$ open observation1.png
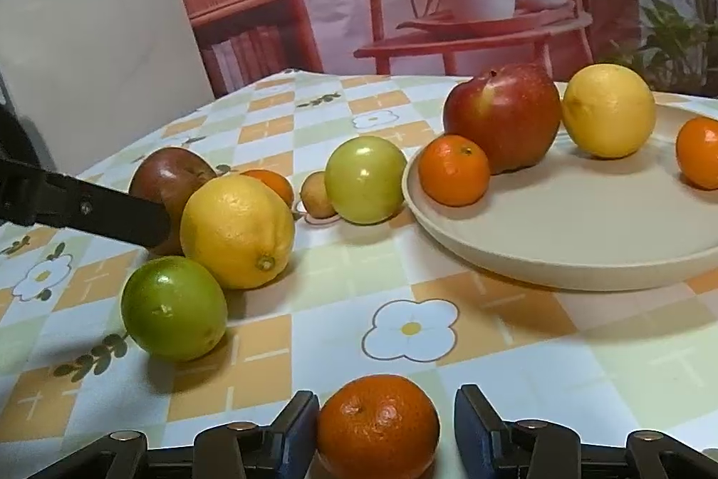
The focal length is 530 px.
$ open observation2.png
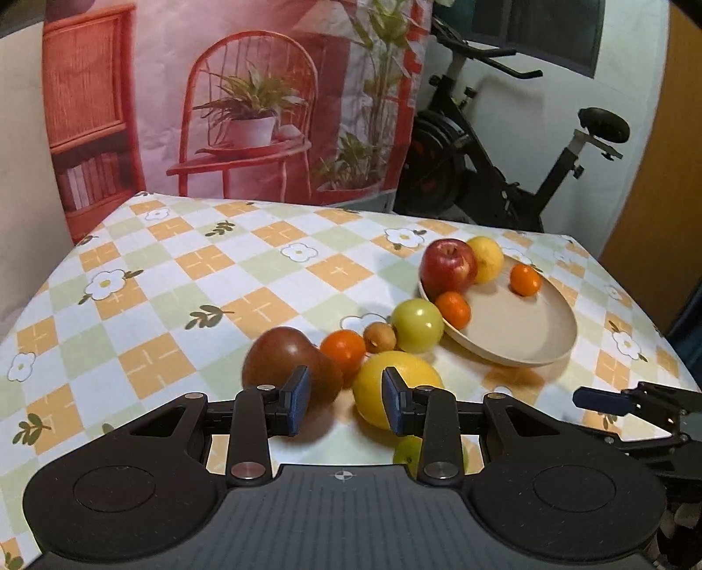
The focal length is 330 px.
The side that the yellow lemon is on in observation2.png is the right.
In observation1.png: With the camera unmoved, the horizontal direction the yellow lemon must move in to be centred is right.
